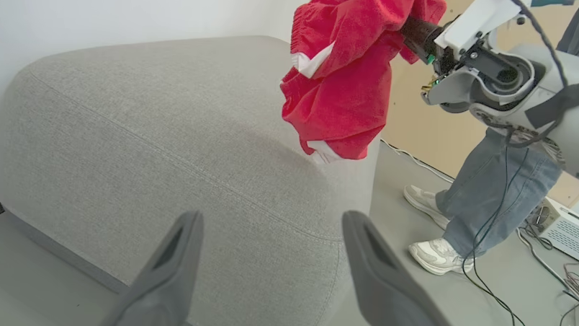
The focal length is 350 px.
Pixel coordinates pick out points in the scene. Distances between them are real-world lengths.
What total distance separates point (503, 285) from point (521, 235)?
591 mm

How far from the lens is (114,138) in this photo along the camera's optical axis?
0.439 metres

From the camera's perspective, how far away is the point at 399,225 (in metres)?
1.246

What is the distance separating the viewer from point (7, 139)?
46.9cm

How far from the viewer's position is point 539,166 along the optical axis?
0.936 meters

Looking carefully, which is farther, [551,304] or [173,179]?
[551,304]

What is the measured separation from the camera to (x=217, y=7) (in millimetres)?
963

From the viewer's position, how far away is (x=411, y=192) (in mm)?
1455

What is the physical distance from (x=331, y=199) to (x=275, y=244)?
3.99 inches

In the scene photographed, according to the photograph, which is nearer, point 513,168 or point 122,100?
point 122,100

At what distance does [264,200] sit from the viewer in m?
0.436

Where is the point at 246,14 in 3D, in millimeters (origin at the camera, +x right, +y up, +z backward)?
(-139, 484, -1154)

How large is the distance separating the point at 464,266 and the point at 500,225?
18.5cm

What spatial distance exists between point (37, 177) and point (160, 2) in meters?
0.456

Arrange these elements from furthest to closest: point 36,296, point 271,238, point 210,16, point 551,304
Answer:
point 551,304
point 210,16
point 36,296
point 271,238

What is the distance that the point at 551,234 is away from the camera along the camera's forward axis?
172.0cm

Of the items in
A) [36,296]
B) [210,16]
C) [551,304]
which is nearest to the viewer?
[36,296]

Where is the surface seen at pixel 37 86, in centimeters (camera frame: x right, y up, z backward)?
(-33.5, 10.2, -45.5)

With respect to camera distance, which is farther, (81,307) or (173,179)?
(81,307)

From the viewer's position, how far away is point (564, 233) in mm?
1706

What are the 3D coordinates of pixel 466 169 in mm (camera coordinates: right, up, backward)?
(592, -21, -1193)

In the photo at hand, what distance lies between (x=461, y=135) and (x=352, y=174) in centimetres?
155.0

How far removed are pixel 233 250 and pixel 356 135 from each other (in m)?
0.203
